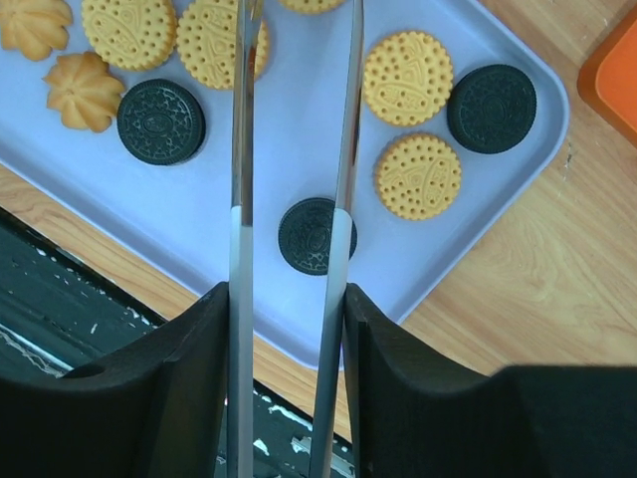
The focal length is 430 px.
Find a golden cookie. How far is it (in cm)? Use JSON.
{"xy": [407, 64], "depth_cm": 22.2}
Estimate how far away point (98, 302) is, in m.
0.28
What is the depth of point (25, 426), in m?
0.04
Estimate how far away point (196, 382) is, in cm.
8.7
